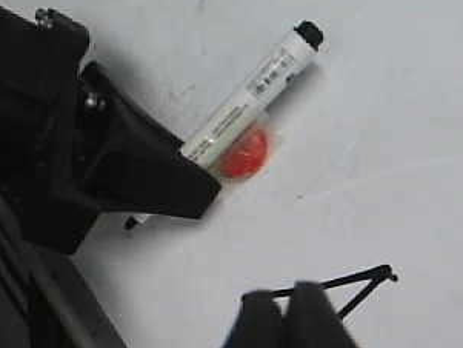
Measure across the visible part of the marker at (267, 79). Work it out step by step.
Real size ≈ 8.1 cm
Edge pixels: (193, 160), (316, 27)
Size in the image = √((316 - 193)² + (160 - 27)²) = 181 px
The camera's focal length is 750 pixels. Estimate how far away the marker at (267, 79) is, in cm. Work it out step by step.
Depth = focal length × real size / size in the image = 750 × 8.1 / 181 = 33.6 cm
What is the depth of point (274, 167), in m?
0.335
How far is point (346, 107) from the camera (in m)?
0.329
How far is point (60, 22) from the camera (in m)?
0.294
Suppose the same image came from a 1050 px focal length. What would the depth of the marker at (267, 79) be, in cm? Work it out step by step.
Depth = focal length × real size / size in the image = 1050 × 8.1 / 181 = 47.0 cm
